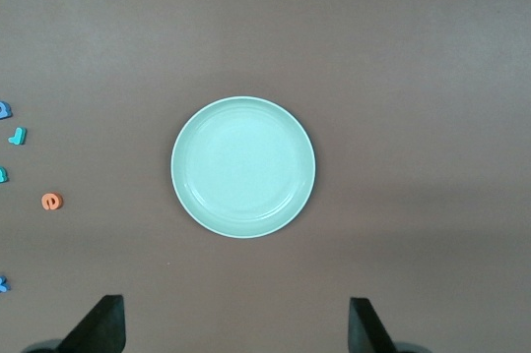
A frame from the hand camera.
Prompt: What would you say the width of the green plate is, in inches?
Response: About 7.9 inches.

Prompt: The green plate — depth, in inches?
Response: About 21.5 inches.

